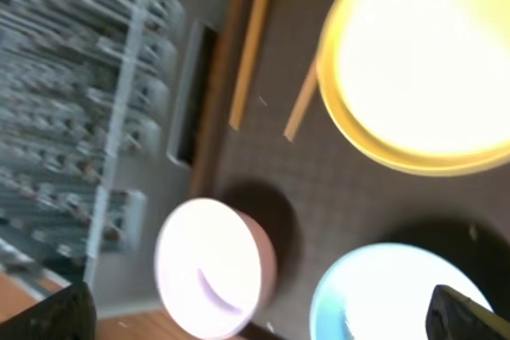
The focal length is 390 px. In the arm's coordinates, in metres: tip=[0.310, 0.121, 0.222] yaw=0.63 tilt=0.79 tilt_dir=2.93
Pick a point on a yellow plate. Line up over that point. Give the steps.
Yellow plate: pixel (423, 162)
Spot straight below the gripper: (420, 262)
Offset right in the picture ≈ -0.001 m
Offset up in the picture ≈ 0.070 m
Picture right, in the arm's axes = (cos(yaw), sin(yaw)) = (cos(0.63), sin(0.63)) = (0.808, 0.589)
Picture up, in the arm's axes = (-sin(yaw), cos(yaw)) = (-0.589, 0.808)
Move = offset right * picture right + offset up * picture up = -0.001 * (0.808, 0.589) + 0.070 * (-0.589, 0.808) = (-0.042, 0.056) m
Goal = tip + move = (0.310, 0.121) + (-0.042, 0.056) = (0.268, 0.177) m
Length of the move = sqrt((-0.042)^2 + 0.056^2) = 0.070 m
Already lined up (within 0.02 m)? 0.070 >= 0.02, so no
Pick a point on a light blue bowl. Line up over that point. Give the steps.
Light blue bowl: pixel (392, 272)
Spot straight below the gripper: (420, 262)
Offset right in the picture ≈ -0.021 m
Offset up in the picture ≈ -0.009 m
Picture right, in the arm's axes = (cos(yaw), sin(yaw)) = (cos(0.63), sin(0.63)) = (0.808, 0.589)
Picture up, in the arm's axes = (-sin(yaw), cos(yaw)) = (-0.589, 0.808)
Move = offset right * picture right + offset up * picture up = -0.021 * (0.808, 0.589) + (-0.009) * (-0.589, 0.808) = (-0.012, -0.020) m
Goal = tip + move = (0.310, 0.121) + (-0.012, -0.020) = (0.298, 0.101) m
Length of the move = sqrt((-0.012)^2 + (-0.020)^2) = 0.023 m
Already lined up (within 0.02 m)? 0.023 >= 0.02, so no
